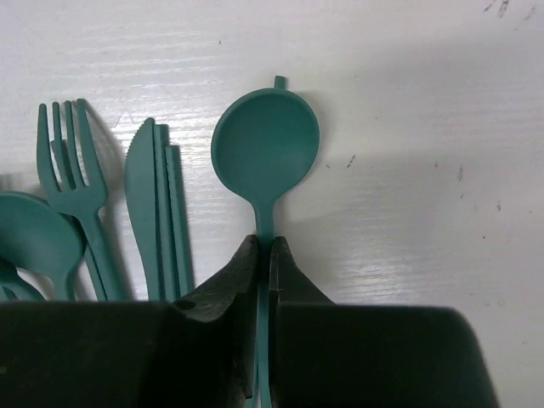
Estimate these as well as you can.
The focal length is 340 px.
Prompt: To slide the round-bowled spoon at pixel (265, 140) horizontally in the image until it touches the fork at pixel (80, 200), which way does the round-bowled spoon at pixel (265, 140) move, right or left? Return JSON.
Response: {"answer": "left"}

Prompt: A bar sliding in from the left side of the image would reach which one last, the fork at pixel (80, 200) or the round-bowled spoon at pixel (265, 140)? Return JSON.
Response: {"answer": "the round-bowled spoon"}

